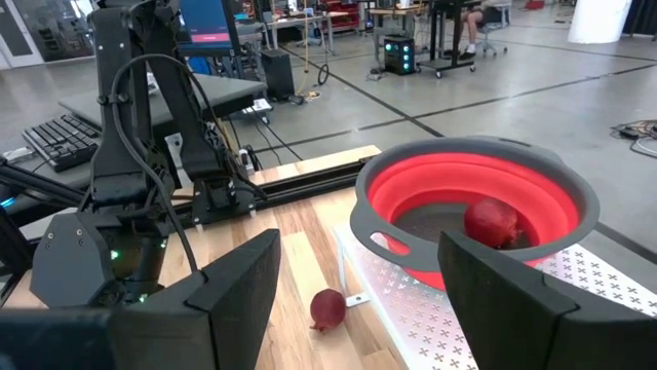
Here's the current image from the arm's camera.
To fit around the red fruit at (330, 303), the fingers should spread 5 centimetres.
From the lens, the red fruit at (330, 303) is about 43 centimetres away.
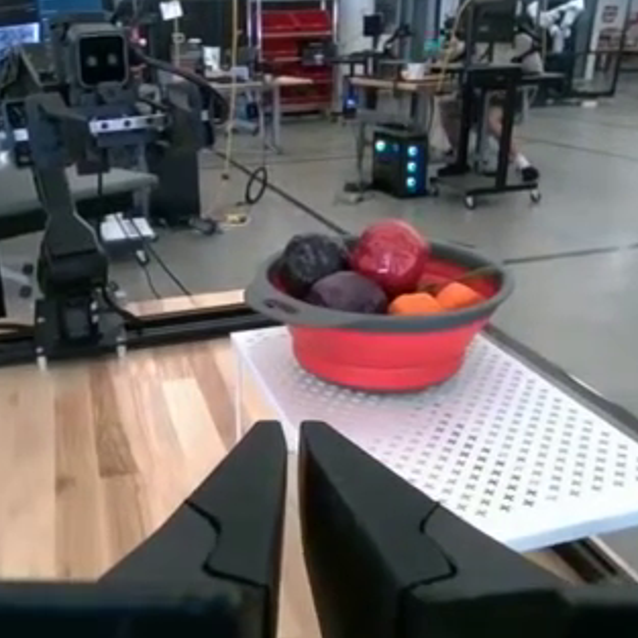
To fit around the red ball at (388, 257), the fingers should spread 6 centimetres.
From the lens, the red ball at (388, 257) is about 51 centimetres away.
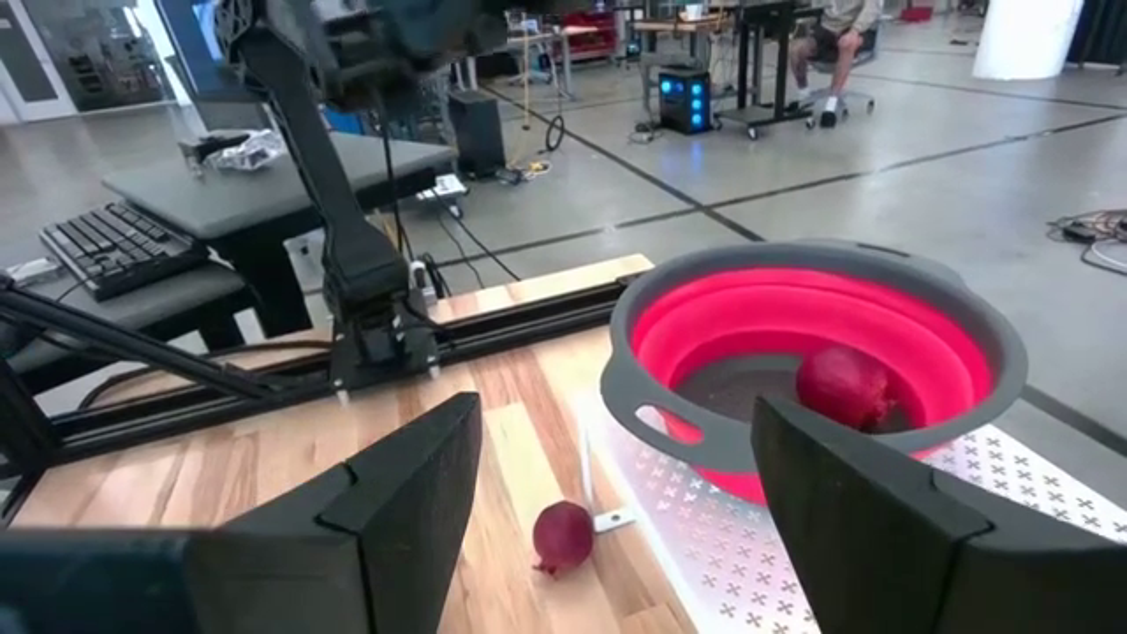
From the lens, the red fruit at (566, 525) is about 43 centimetres away.
